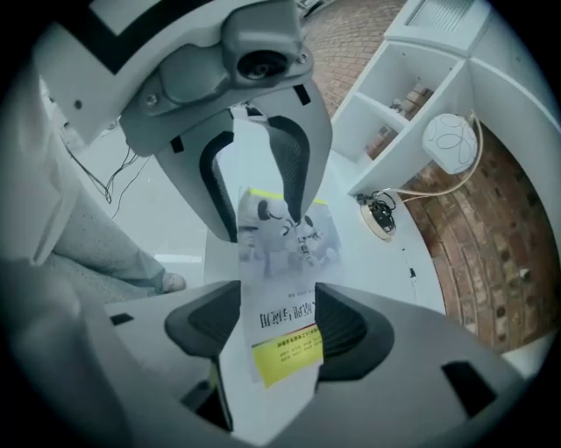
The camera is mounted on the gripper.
how far away is point 179,165 from the camera in this shot approx. 75 mm
Distance of point 367,230 from the lens? approx. 331 mm
Checking: how far is point 262,177 from point 179,165? approx. 202 mm
